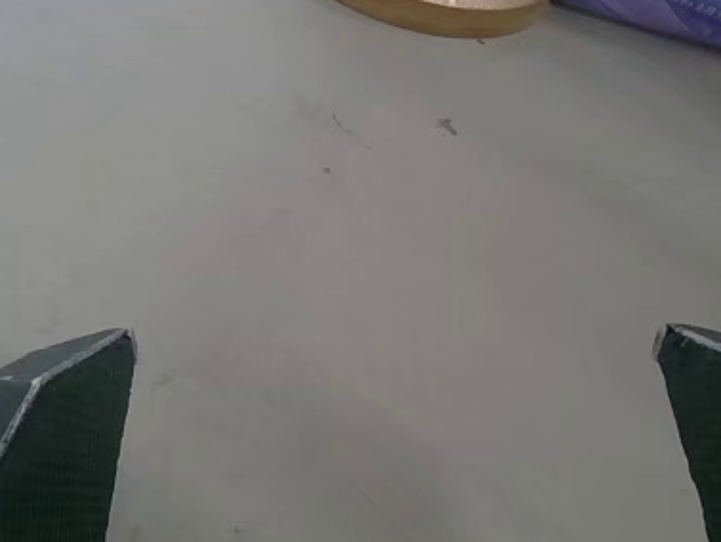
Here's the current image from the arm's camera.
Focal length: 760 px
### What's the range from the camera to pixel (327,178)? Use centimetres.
21.2 centimetres.

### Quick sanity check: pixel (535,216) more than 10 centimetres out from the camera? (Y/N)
Y.

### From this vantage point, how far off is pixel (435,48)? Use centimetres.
28.3 centimetres.

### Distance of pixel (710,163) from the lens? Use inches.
10.9 inches.

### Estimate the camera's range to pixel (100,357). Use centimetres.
8.6 centimetres.

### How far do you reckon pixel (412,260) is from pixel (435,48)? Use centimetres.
11.8 centimetres.

